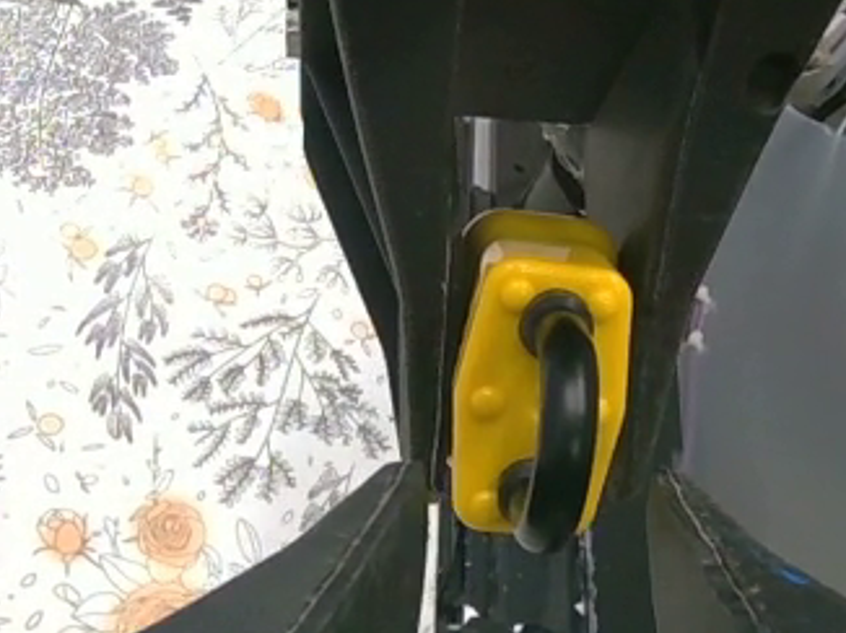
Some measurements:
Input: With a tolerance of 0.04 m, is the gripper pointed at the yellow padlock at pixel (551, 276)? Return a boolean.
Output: true
